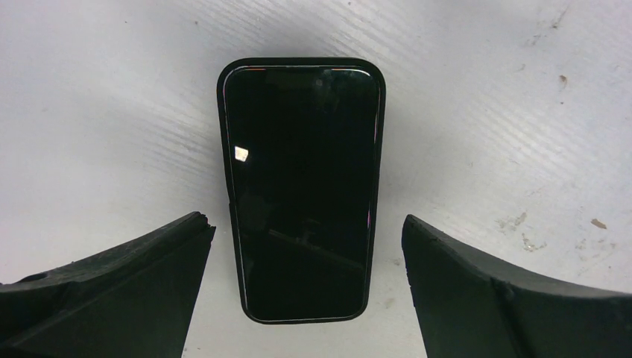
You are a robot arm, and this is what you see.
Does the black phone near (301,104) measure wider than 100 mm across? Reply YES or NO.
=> NO
